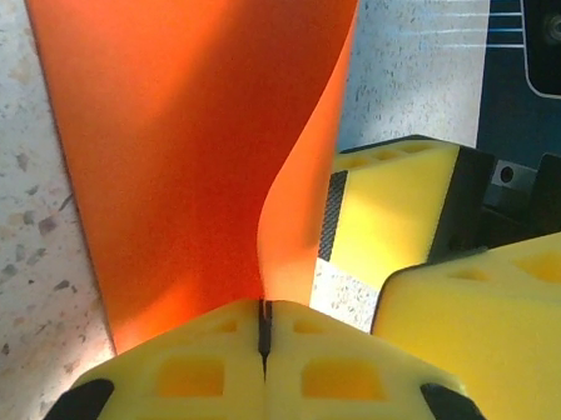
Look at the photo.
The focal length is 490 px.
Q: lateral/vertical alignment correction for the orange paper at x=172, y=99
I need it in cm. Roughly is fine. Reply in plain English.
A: 2 cm to the left and 4 cm up.
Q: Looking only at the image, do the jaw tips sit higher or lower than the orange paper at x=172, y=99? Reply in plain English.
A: The jaw tips are lower in the image.
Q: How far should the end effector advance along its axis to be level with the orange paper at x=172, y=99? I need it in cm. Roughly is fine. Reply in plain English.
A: Something like 2 cm.
